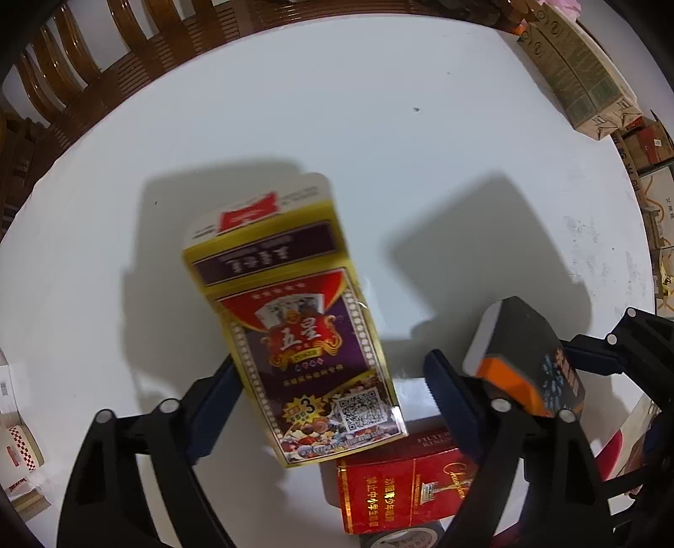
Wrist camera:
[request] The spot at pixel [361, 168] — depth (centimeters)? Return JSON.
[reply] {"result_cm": 11.4}
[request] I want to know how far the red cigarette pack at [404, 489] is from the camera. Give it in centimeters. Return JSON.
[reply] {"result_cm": 8.8}
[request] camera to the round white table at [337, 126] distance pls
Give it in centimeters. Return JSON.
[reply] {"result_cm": 11.5}
